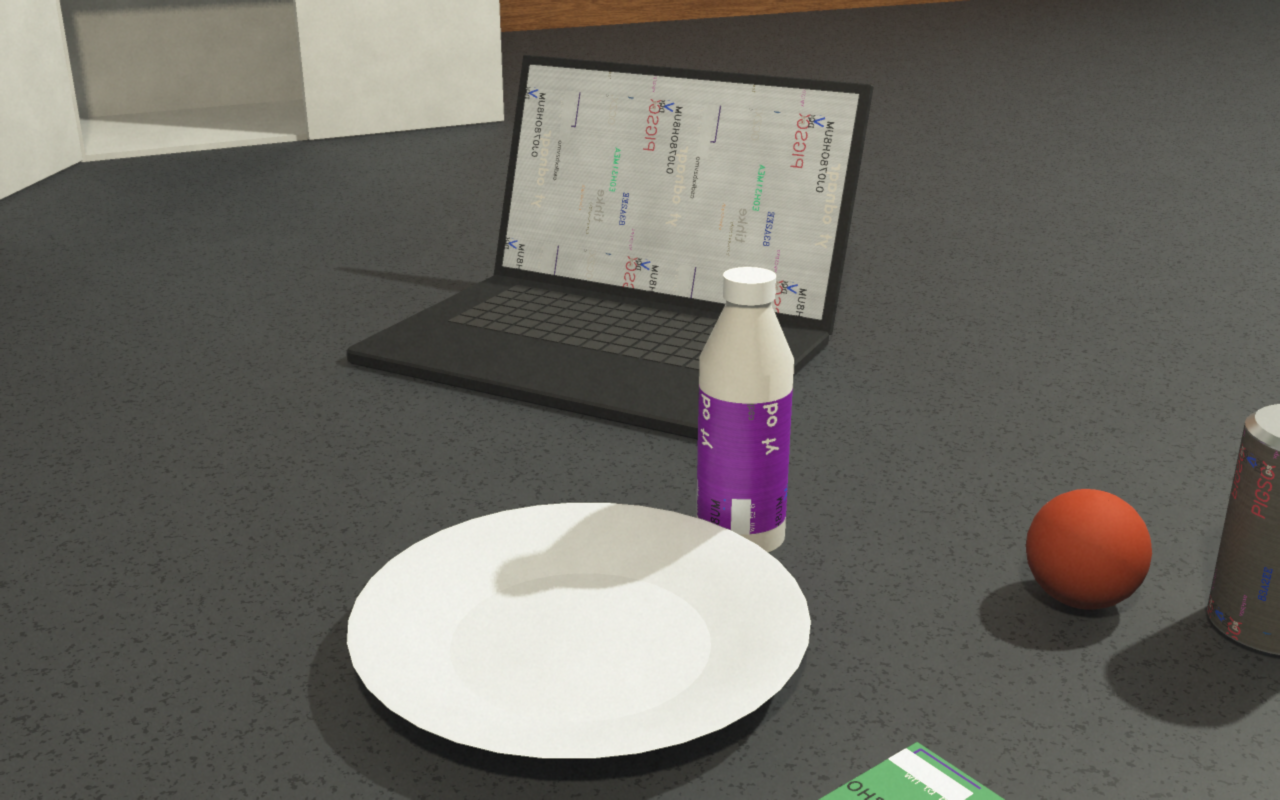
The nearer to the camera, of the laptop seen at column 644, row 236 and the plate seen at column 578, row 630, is the plate.
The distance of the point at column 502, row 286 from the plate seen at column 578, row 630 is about 570 millimetres.
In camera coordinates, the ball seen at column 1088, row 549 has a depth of 697 millimetres.
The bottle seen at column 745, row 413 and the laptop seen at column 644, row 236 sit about 461 millimetres from each other.
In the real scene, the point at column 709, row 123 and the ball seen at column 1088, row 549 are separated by 582 millimetres, point to point.
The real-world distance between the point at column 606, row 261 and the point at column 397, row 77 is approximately 817 millimetres.
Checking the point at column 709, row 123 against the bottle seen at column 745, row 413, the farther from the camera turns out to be the point at column 709, row 123.
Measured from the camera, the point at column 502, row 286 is 1218 millimetres away.
